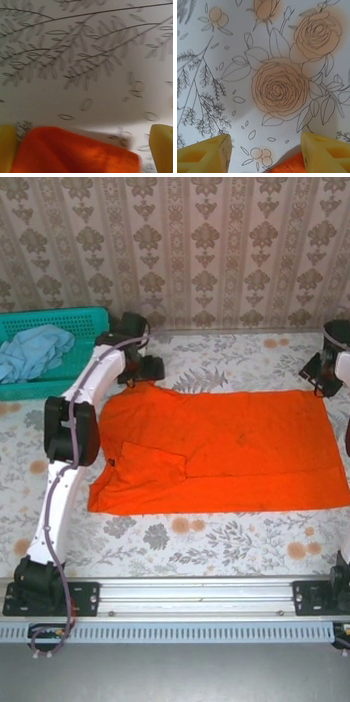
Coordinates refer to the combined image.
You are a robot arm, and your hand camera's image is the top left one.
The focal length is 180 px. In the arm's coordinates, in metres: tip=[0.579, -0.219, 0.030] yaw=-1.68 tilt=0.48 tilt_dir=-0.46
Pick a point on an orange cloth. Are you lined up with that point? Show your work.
Orange cloth: at (72, 155)
Going straight down, the gripper lands at: (81, 131)
Gap right in the image ≈ -0.005 m
Gap up in the image ≈ -0.010 m
Image right, in the arm's axes = (cos(yaw), sin(yaw)) = (cos(-1.68), sin(-1.68)) = (-0.109, -0.994)
Image up, in the arm's axes = (-sin(yaw), cos(yaw)) = (0.994, -0.109)
Move = gap right × image right + gap up × image up = -0.005 × (-0.109, -0.994) + (-0.010) × (0.994, -0.109) = (-0.009, 0.006) m
Target = tip + move = (0.579, -0.219) + (-0.009, 0.006) = (0.570, -0.213) m
Distance to move = √((-0.009)² + 0.006²) = 0.011 m
Lined up (within 0.02 m)? 0.011 < 0.02, so yes
